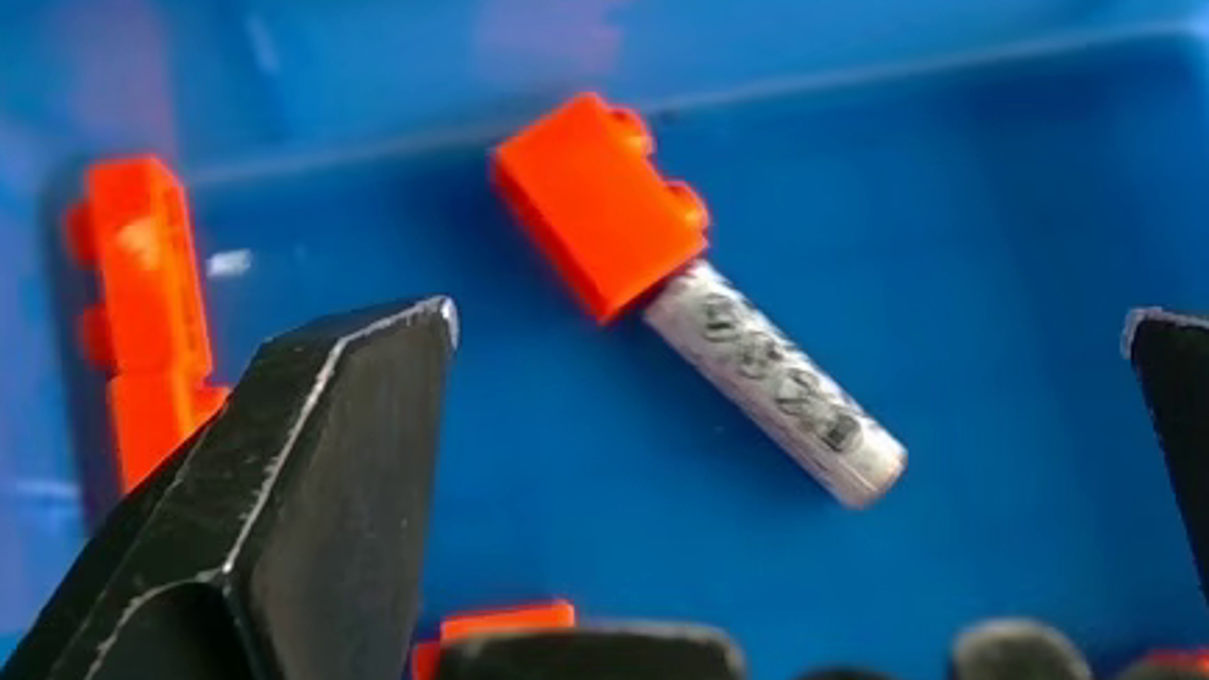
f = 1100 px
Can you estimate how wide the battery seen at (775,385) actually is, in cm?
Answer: 1.3
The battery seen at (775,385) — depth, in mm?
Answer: 168
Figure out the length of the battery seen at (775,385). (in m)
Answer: 0.046
